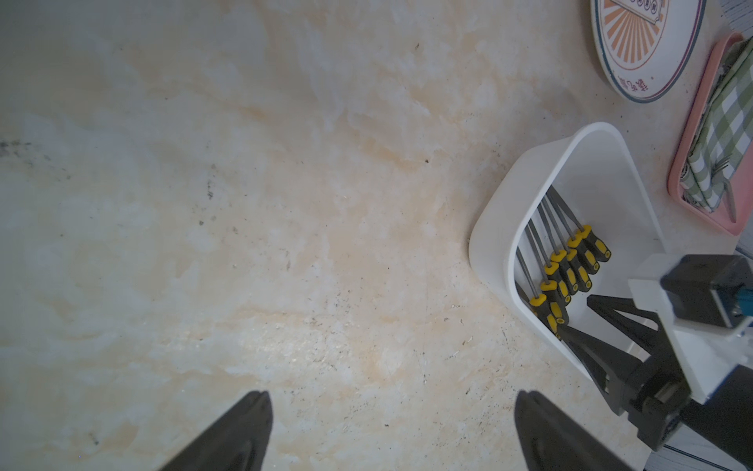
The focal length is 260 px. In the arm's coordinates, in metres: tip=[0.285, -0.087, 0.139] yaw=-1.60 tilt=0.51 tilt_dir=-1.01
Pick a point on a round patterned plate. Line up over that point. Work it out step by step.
Round patterned plate: pixel (644, 31)
Going straight down, the gripper lands at: (315, 283)
Error right in the image ≈ 0.362 m
Error up in the image ≈ 0.225 m
Image right, in the arm's axes = (cos(yaw), sin(yaw)) = (cos(-1.60), sin(-1.60)) = (-0.029, -1.000)
Image up, in the arm's axes = (-sin(yaw), cos(yaw)) = (1.000, -0.029)
Move = error right × image right + error up × image up = 0.362 × (-0.029, -1.000) + 0.225 × (1.000, -0.029) = (0.215, -0.369) m
New position = tip + move = (0.285, -0.087) + (0.215, -0.369) = (0.500, -0.456) m
Distance to move = √(0.215² + (-0.369)²) = 0.427 m
Lined up already (within 0.02 m)? 0.427 ≥ 0.02, so no
